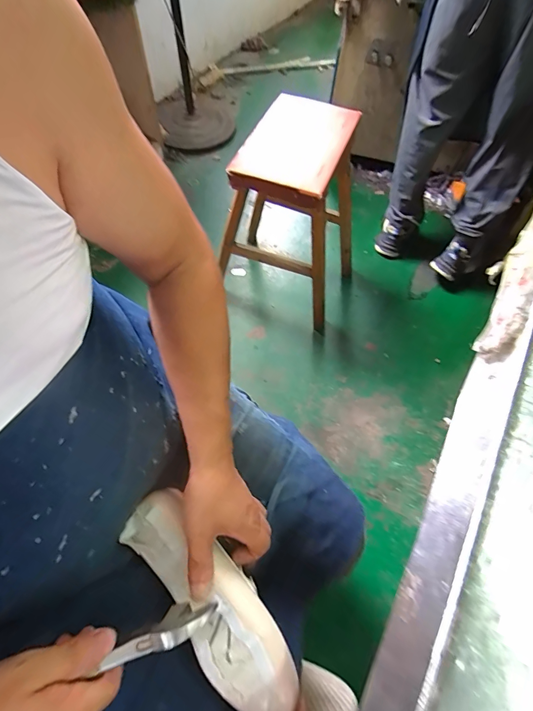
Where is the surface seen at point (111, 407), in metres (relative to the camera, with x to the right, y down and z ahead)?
(-0.135, 0.045, 0.315)

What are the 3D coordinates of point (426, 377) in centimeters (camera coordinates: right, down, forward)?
(50.5, 7.1, 114.0)

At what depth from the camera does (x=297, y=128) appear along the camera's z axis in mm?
935

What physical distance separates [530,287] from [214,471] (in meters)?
0.422

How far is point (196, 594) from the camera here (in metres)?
0.335

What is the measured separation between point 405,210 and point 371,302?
1.104ft

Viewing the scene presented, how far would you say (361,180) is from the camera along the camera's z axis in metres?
1.699

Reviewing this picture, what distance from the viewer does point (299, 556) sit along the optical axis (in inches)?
17.77

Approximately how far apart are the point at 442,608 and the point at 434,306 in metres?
1.177

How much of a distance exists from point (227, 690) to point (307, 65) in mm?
2859

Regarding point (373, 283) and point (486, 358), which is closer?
point (486, 358)

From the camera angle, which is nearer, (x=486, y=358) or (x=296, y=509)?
(x=486, y=358)

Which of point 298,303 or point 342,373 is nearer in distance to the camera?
point 342,373

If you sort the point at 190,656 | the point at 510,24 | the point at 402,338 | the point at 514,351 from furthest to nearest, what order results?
the point at 402,338 → the point at 510,24 → the point at 514,351 → the point at 190,656

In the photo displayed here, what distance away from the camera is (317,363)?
114.6cm

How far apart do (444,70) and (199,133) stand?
4.087ft

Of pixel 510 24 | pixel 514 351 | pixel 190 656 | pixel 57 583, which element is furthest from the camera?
pixel 510 24

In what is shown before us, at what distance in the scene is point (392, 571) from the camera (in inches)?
33.85

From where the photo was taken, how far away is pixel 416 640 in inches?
10.35

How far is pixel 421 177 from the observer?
1.149m

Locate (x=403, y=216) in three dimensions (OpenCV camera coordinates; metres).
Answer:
(0.484, -0.491, 1.276)

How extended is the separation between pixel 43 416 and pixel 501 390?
0.411 meters

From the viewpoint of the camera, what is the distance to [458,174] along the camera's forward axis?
152.6 cm
